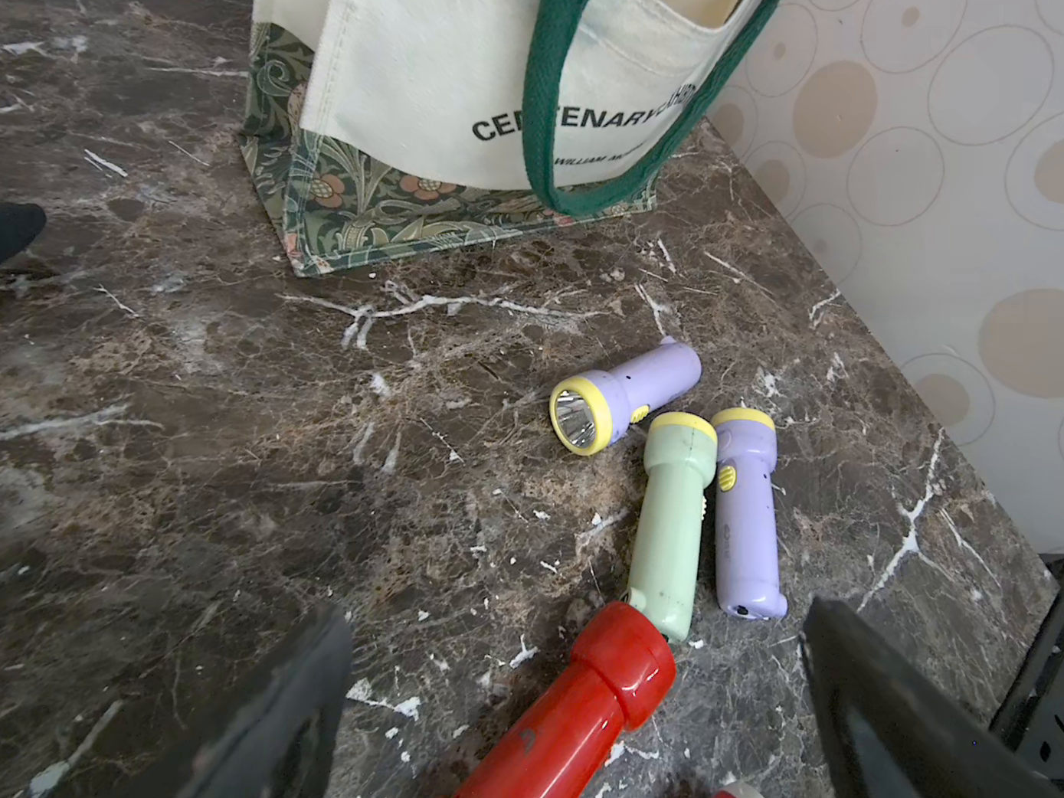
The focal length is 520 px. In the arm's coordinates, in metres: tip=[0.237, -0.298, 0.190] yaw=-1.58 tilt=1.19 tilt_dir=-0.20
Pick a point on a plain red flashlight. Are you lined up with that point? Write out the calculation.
Plain red flashlight: pixel (587, 702)
Going straight down, the gripper lands at: (398, 722)
Offset right in the image ~ 0.073 m
Offset up in the image ~ 0.007 m
Image right, in the arm's axes = (cos(yaw), sin(yaw)) = (cos(-1.58), sin(-1.58)) = (-0.009, -1.000)
Image up, in the arm's axes = (-sin(yaw), cos(yaw)) = (1.000, -0.009)
Move = offset right * image right + offset up * image up = 0.073 * (-0.009, -1.000) + 0.007 * (1.000, -0.009) = (0.006, -0.073) m
New position = tip + move = (0.237, -0.298) + (0.006, -0.073) = (0.243, -0.371) m
Length of the move = sqrt(0.006**2 + (-0.073)**2) = 0.073 m
Lined up (within 0.02 m)? 0.073 >= 0.02, so no
